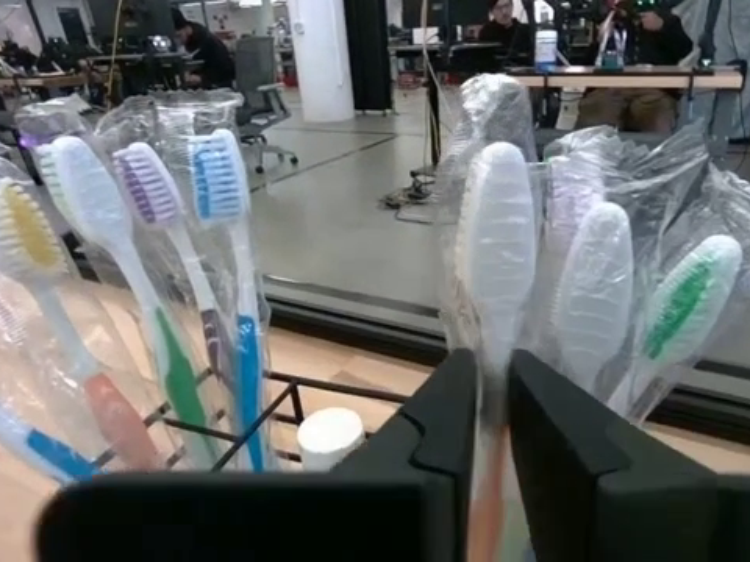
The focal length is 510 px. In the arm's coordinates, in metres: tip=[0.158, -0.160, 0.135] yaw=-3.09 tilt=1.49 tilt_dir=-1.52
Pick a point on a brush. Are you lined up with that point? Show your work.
Brush: at (592, 295)
Going straight down, the gripper lands at: (491, 368)
Error right in the picture: about 0.019 m
Error up in the picture: about -0.004 m
Picture right, in the arm's axes = (cos(yaw), sin(yaw)) = (cos(-3.09), sin(-3.09)) = (-0.999, -0.052)
Picture up, in the arm's axes = (-sin(yaw), cos(yaw)) = (0.052, -0.999)
Move = error right * picture right + error up * picture up = 0.019 * (-0.999, -0.052) + (-0.004) * (0.052, -0.999) = (-0.019, 0.003) m
Goal = tip + move = (0.158, -0.160) + (-0.019, 0.003) = (0.139, -0.157) m
Distance to move = sqrt((-0.019)^2 + 0.003^2) = 0.019 m
Lined up (within 0.02 m)? 0.019 < 0.02, so yes
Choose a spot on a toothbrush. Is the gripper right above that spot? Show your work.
Toothbrush: at (16, 231)
Going straight down, the gripper lands at: (491, 368)
Error right in the picture: about -0.127 m
Error up in the picture: about 0.041 m
Picture right, in the arm's axes = (cos(yaw), sin(yaw)) = (cos(-3.09), sin(-3.09)) = (-0.999, -0.052)
Picture up, in the arm's axes = (-sin(yaw), cos(yaw)) = (0.052, -0.999)
Move = error right * picture right + error up * picture up = -0.127 * (-0.999, -0.052) + 0.041 * (0.052, -0.999) = (0.129, -0.034) m
Goal = tip + move = (0.158, -0.160) + (0.129, -0.034) = (0.287, -0.194) m
Distance to move = sqrt(0.129^2 + (-0.034)^2) = 0.133 m
Lined up (within 0.02 m)? 0.133 >= 0.02, so no
